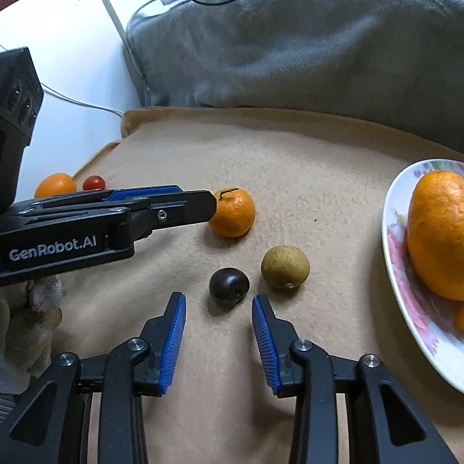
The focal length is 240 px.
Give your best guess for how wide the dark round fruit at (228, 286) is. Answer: roughly 2 centimeters
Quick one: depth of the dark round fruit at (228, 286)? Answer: roughly 14 centimeters
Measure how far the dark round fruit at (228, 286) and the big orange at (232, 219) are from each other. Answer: roughly 5 centimeters
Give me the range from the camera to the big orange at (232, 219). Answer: roughly 16 centimeters
